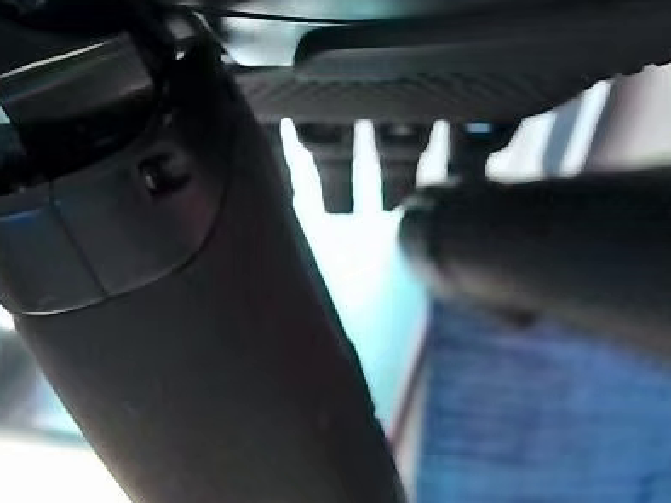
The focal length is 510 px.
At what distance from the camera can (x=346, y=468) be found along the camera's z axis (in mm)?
66

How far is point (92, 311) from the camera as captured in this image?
0.182 feet

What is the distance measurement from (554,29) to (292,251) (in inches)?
1.46

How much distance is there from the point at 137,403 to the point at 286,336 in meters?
0.02

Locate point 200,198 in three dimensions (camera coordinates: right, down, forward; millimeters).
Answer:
(-14, -6, 55)

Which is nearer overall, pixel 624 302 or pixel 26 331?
pixel 26 331

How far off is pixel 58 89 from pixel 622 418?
15.6cm

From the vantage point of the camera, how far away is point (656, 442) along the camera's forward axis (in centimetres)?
15.4

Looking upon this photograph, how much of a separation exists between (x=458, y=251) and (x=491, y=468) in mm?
67

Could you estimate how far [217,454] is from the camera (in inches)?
2.42

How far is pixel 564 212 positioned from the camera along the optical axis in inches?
3.90

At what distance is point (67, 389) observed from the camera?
0.06 m

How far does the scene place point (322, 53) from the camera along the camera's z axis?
6.1 centimetres

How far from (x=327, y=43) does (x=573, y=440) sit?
0.433ft

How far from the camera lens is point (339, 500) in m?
0.07

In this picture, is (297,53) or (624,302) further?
(624,302)

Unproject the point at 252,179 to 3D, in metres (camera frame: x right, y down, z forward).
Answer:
(-0.009, -0.008, 0.058)

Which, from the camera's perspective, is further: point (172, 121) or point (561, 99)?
point (561, 99)

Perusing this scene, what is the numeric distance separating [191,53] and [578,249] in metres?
0.07

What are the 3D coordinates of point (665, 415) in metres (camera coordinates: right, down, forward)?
(0.099, 0.049, 0.154)

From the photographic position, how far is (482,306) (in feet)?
0.40
